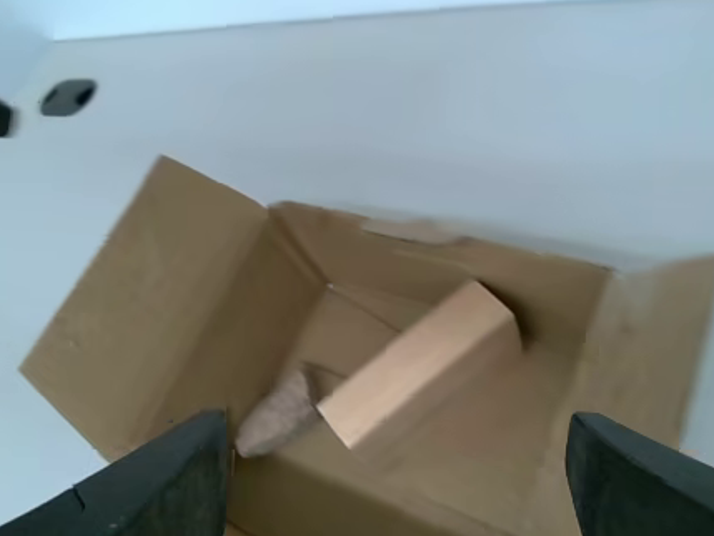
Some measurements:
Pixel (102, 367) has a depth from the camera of 14.2 inches.
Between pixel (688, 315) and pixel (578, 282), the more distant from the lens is pixel (578, 282).
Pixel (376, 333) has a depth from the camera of 18.6 inches.
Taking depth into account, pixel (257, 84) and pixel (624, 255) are 16.8 inches apart.
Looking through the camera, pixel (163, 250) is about 15.2 inches away.
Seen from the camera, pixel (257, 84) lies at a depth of 27.5 inches.
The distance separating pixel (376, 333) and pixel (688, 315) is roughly 10.1 inches.
